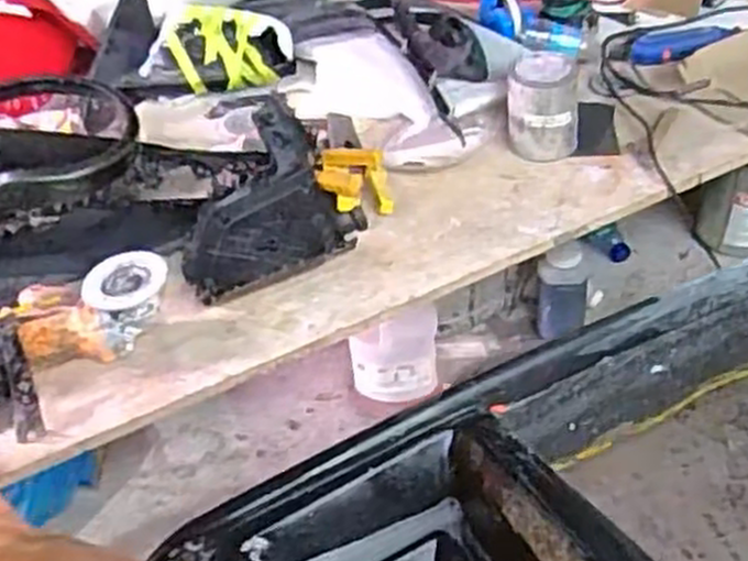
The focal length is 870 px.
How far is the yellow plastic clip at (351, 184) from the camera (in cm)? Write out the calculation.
Edges: (316, 180), (387, 180)
True span ≈ 10.3 cm
Apparent span = 387 − 316 = 71 px
Distance from the camera = focal length × true span ÷ apparent span = 870 × 10.3 ÷ 71 = 126.2 cm
